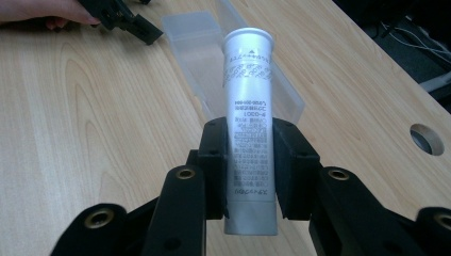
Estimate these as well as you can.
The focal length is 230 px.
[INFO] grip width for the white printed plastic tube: 2 cm
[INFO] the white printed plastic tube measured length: 9 cm
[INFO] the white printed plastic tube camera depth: 11 cm
